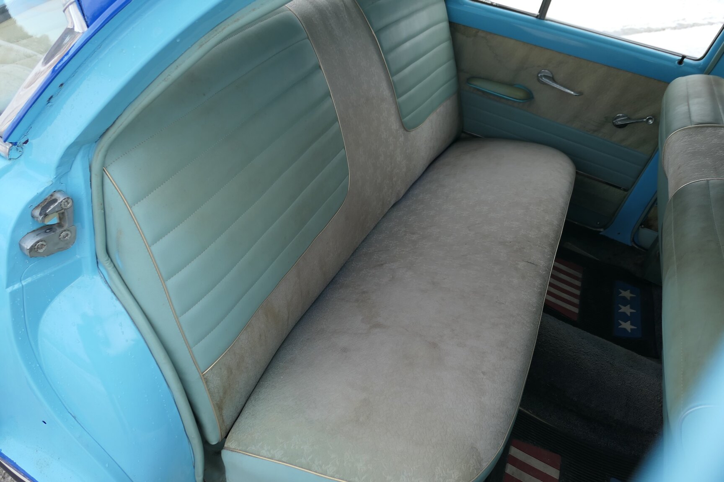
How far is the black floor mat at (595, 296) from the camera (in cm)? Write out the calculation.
Edges: (549, 278), (660, 325)
Actual size ≈ 38.8 cm
Size in pixels = √((660 − 549)² + (325 − 278)²) = 121 px
Focal length ≈ 480 px
Depth = focal length × actual size / size in pixels = 480 × 38.8 / 121 = 153.9 cm
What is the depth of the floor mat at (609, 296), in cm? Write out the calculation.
Edges: (549, 277), (660, 325)
Actual size ≈ 39.1 cm
Size in pixels = √((660 − 549)² + (325 − 277)²) = 121 px
Depth = focal length × actual size / size in pixels = 480 × 39.1 / 121 = 155.1 cm
